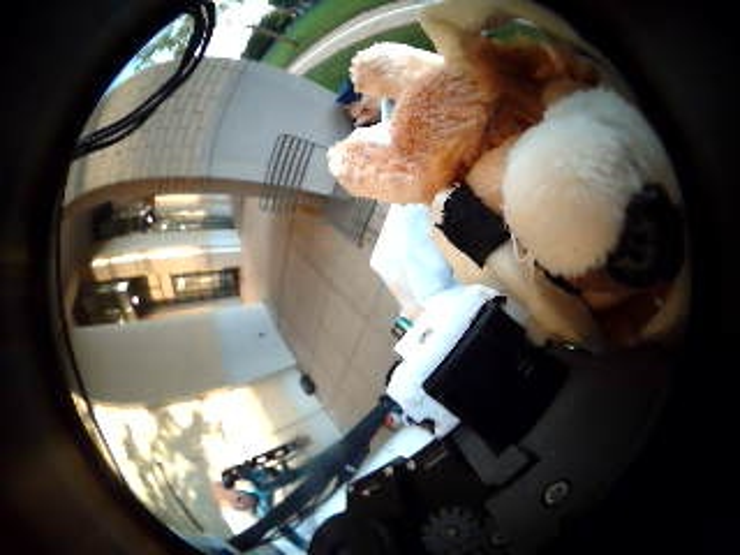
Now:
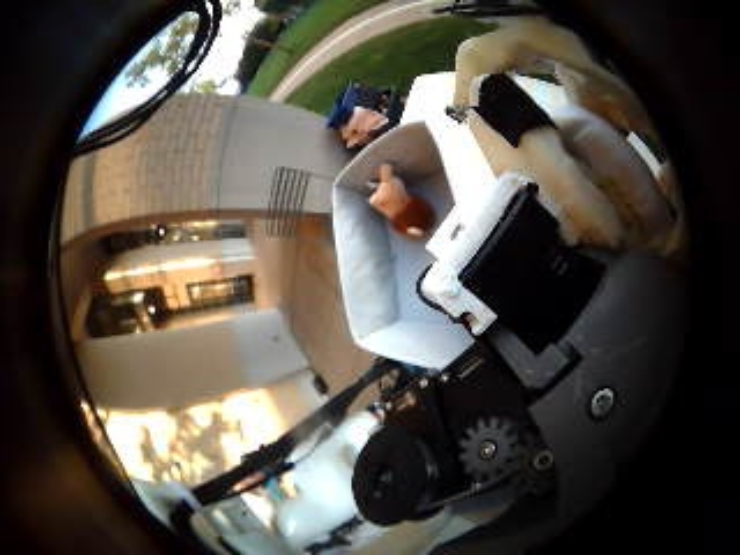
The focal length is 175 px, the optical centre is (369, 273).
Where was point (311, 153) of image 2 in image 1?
[316, 124]
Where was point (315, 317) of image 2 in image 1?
[305, 312]
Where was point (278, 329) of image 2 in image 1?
[264, 325]
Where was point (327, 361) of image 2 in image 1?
[316, 361]
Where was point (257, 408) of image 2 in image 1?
[240, 408]
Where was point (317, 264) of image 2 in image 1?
[311, 254]
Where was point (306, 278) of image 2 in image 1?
[297, 270]
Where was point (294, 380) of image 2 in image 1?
[279, 379]
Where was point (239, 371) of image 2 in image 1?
[221, 368]
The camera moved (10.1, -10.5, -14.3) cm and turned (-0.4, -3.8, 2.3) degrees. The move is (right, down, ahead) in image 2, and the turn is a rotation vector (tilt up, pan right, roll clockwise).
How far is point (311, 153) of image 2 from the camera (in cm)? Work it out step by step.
In image 1: (316, 124)
Lens distortion: too large to triangulate
Depth ≈ 115.4 cm
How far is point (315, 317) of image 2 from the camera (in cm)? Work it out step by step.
In image 1: (305, 312)
Lens distortion: small
Without the rotation = (305, 312) rotated by (0.4, 3.8, -2.3) degrees = (319, 312)
Shift in y = 312 - 317 = -5 px, too small to triangulate
Depth ≈ 257.8 cm
